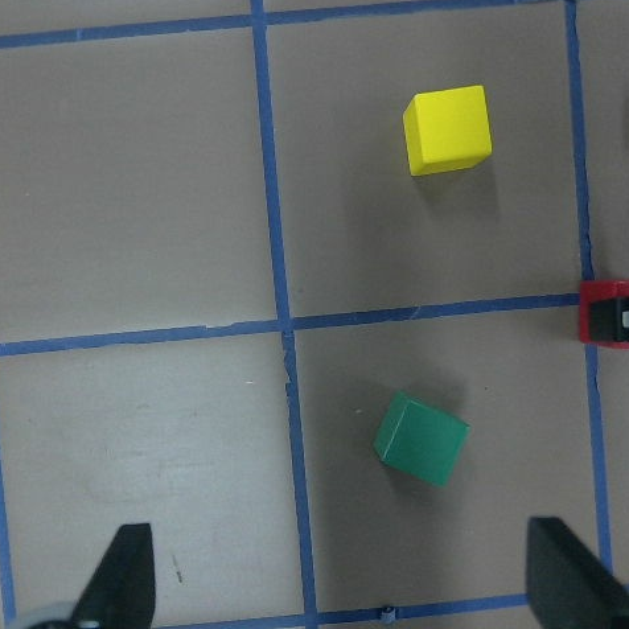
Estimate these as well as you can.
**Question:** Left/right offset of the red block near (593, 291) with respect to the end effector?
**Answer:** Roughly 0.218 metres to the right for the red block near (593, 291).

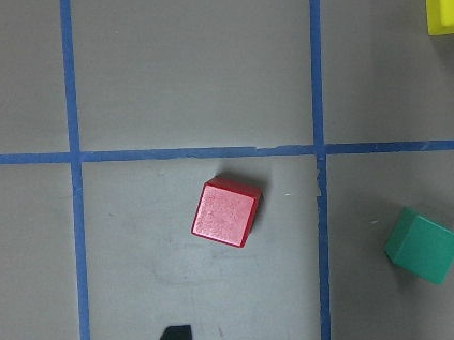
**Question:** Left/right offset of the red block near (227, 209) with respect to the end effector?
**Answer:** Roughly 0.081 metres to the left for the red block near (227, 209).

